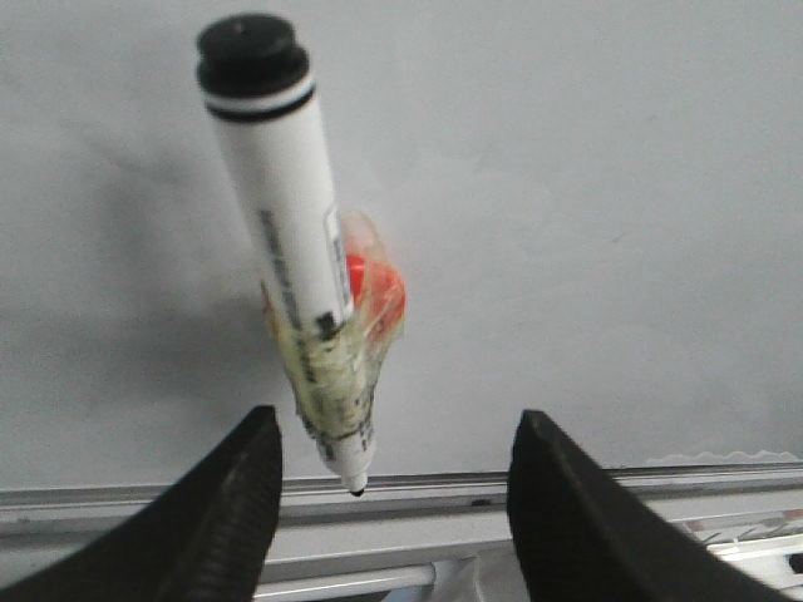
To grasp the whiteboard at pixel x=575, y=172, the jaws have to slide right.
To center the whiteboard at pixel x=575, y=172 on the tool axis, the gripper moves 3.9 centimeters to the right and 4.5 centimeters up.
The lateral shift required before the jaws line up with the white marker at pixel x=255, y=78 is 1.9 centimeters to the left.
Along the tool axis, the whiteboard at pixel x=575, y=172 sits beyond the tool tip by 3.9 centimeters.
